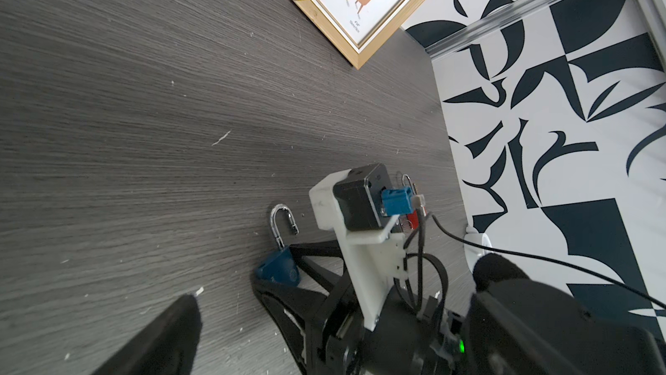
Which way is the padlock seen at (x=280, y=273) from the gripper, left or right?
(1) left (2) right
1
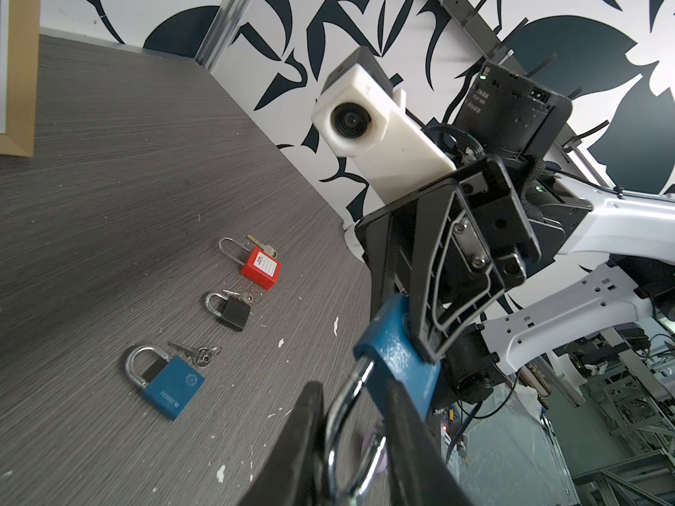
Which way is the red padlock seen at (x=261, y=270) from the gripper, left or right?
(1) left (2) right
1
